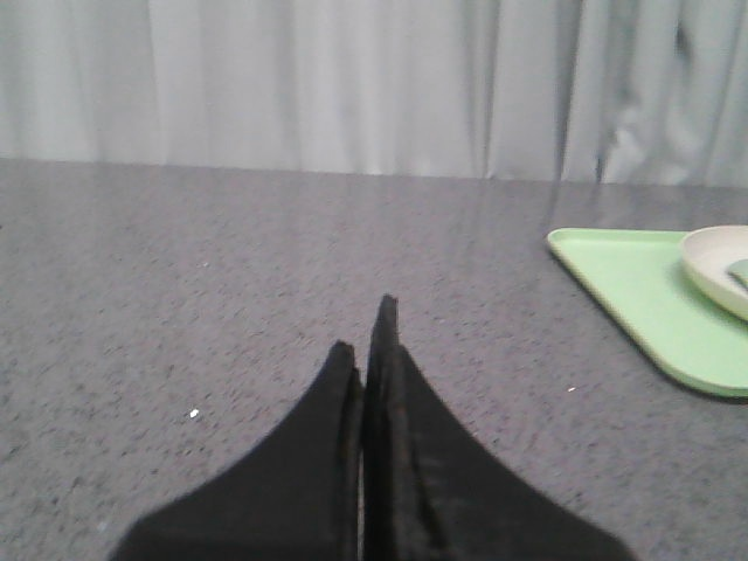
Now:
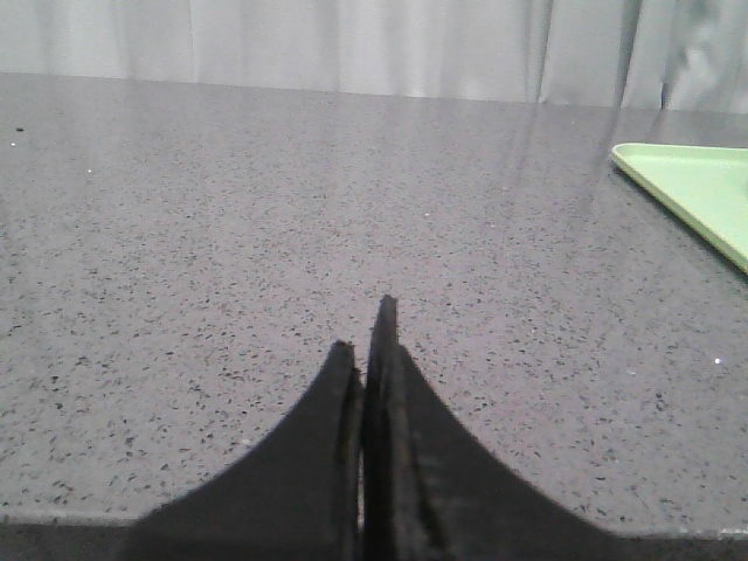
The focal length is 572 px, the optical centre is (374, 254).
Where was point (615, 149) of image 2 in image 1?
[550, 235]
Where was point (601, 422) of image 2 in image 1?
hidden
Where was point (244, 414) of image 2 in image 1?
hidden
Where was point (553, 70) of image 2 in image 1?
[499, 148]
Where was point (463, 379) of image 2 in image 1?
hidden
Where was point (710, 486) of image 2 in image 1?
out of view
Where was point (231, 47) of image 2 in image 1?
[199, 130]
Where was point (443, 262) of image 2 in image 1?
hidden
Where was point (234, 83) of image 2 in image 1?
[202, 163]
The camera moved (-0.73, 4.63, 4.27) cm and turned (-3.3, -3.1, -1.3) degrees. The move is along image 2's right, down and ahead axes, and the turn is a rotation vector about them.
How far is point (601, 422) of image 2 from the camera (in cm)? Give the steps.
In image 1: hidden, so can't triangulate
Depth by eye ~ 22.1 cm
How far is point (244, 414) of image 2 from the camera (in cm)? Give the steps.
In image 1: hidden, so can't triangulate
Depth by eye ~ 21.4 cm
